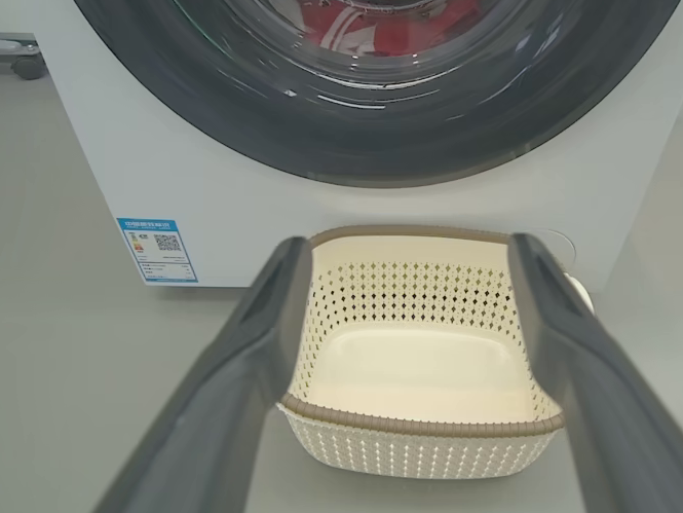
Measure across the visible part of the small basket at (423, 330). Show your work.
True size ≈ 21.6 cm
Endpoints: (418, 477), (428, 228)
Size in the image = √((428 - 418)² + (477 - 228)²) = 249 px
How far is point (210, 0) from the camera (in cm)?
36.6
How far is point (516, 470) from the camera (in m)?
0.41
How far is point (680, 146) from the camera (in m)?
0.89
